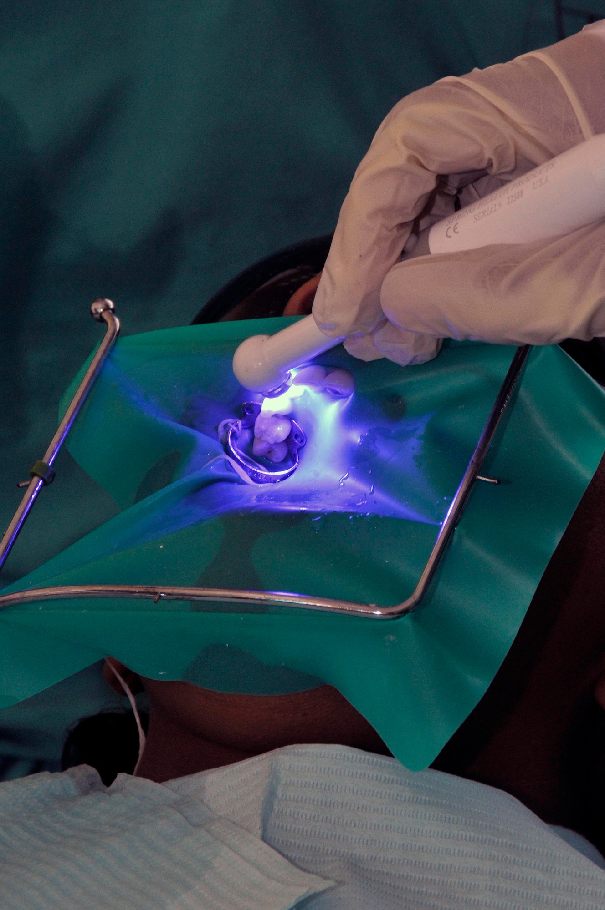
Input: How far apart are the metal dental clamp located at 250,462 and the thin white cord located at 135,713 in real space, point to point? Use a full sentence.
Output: Between the metal dental clamp located at 250,462 and the thin white cord located at 135,713, the distance is 8.9 centimeters.
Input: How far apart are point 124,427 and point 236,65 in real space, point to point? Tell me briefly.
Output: Between point 124,427 and point 236,65, the distance is 11.8 centimeters.
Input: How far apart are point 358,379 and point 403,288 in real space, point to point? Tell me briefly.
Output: Between point 358,379 and point 403,288, the distance is 3.4 centimeters.
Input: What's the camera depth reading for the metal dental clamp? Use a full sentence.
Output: From where the picture was taken, the metal dental clamp is about 21.0 centimeters away.
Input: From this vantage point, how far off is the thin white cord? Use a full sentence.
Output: The picture puts the thin white cord at a depth of 24.9 centimeters.
